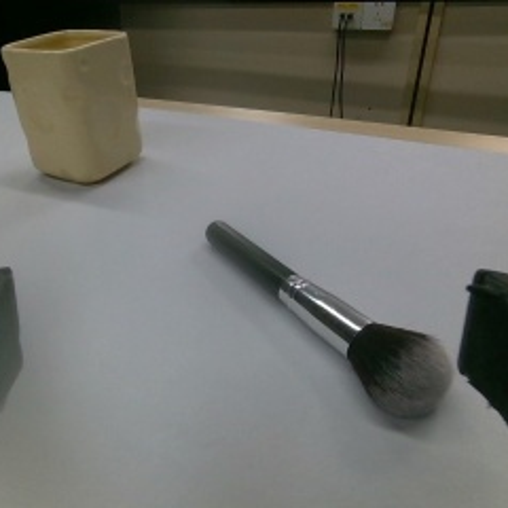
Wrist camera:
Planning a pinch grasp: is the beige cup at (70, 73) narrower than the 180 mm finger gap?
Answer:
Yep.
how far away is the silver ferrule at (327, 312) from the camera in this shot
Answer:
218 mm.
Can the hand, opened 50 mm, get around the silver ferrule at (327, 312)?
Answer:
Yep.
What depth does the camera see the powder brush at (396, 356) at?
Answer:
181 mm.
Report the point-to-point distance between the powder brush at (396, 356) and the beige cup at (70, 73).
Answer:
286 mm.
